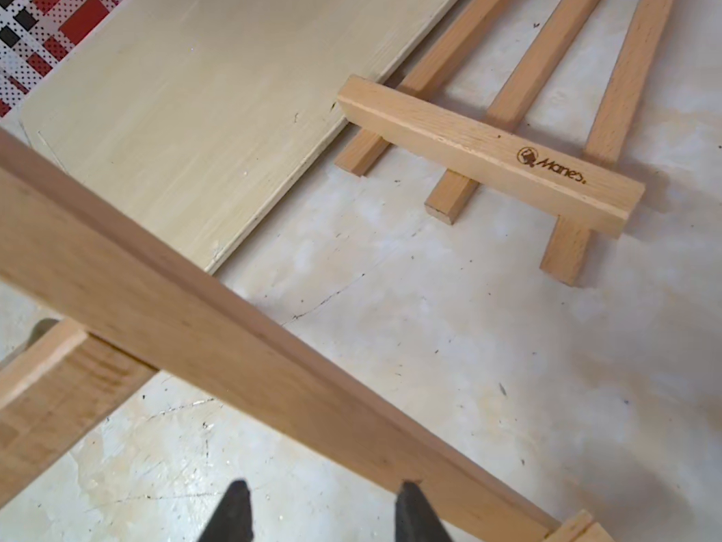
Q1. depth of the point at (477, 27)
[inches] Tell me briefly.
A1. Roughly 13.4 inches.

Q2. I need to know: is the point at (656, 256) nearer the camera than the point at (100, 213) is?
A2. nope

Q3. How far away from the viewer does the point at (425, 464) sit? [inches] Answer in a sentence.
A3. I'd estimate 5.7 inches.

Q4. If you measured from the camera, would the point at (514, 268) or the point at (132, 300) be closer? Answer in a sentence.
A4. Pretty sure it's the point at (132, 300).

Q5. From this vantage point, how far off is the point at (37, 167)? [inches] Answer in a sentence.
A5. That's 2.9 inches.

